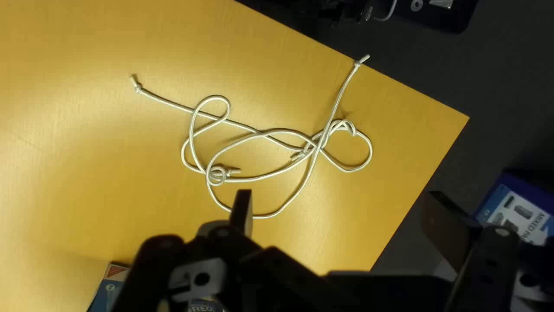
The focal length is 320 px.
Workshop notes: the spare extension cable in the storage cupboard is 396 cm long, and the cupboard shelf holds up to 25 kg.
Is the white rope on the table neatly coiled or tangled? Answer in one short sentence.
The rope is loosely tangled, with loops that cross over each other.
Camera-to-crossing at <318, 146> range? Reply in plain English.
It's roughly 59.7 centimeters from the lens.
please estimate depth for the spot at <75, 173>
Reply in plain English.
The depth is 54.4 centimeters.
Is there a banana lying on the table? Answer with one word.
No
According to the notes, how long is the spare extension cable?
396 cm
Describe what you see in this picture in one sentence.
White rope lies looped and tangled on a yellowish tabletop, with dark gripper parts along the bottom edge and a dark floor beyond the table.
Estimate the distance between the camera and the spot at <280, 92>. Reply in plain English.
54.8 centimeters.
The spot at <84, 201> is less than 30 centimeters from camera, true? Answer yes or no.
No
